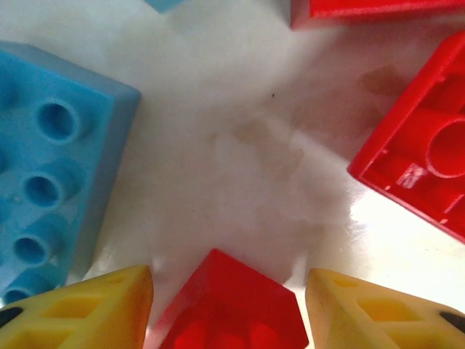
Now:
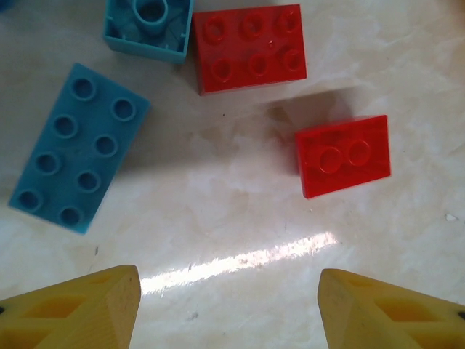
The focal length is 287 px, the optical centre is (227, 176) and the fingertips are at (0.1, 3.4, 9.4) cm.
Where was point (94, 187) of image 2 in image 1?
[43, 257]
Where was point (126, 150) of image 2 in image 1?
[89, 186]
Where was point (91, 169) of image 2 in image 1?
[31, 232]
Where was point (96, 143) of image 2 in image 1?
[28, 188]
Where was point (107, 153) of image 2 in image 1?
[53, 200]
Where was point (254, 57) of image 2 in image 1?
out of view
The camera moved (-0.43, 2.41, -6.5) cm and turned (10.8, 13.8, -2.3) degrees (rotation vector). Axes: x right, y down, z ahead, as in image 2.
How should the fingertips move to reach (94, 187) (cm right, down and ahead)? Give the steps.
Same point in image 1: (43, 257)
Lens distortion: small
Without the rotation = (43, 257) rotated by (-10.8, -13.8, 2.3) degrees = (-105, 336)
Shift in x = -105 - 94 = -199 px
Pixels from centre = -105 - 227 = -332 px
Depth = (focal length * move right - pixels from centre * move ahead) / shift = (287 * (-0.43) - (-332) * (-6.5)) / (-199) = (-123.41 - 2158) / (-199) = -2281.41 / (-199) = 11.5 cm
Right of the camera = (x - centre x) * depth / focal length = (94 - 227) * 11.5 / 287 = -5.3 cm
Down from the camera = (y - centre y) * depth / focal length = (187 - 176) * 11.5 / 287 = 0.4 cm
Offset = (right, down, depth) - fingertips = (-5.3, 0.4, 11.5) - (0.1, 3.4, 9.4) = (-5.4, -3.0, 2.1) cm
Between the fingers? no
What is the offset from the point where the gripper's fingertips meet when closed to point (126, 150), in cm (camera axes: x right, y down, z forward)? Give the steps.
Same point in image 1: (89, 186)
Lens distortion: small
Without the rotation = (89, 186) rotated by (-10.8, -13.8, 2.3) degrees = (-16, 240)
Shift in x = -16 - 126 = -142 px
Pixels from centre = -16 - 227 = -243 px
Depth = (focal length * move right - pixels from centre * move ahead) / shift = (287 * (-0.43) - (-243) * (-6.5)) / (-142) = (-123.41 - 1579.5) / (-142) = -1702.91 / (-142) = 12.0 cm
Right of the camera = (x - centre x) * depth / focal length = (126 - 227) * 12.0 / 287 = -4.2 cm
Down from the camera = (y - centre y) * depth / focal length = (150 - 176) * 12.0 / 287 = -1.1 cm
Offset = (right, down, depth) - fingertips = (-4.2, -1.1, 12.0) - (0.1, 3.4, 9.4) = (-4.3, -4.5, 2.6) cm
Between the fingers? no
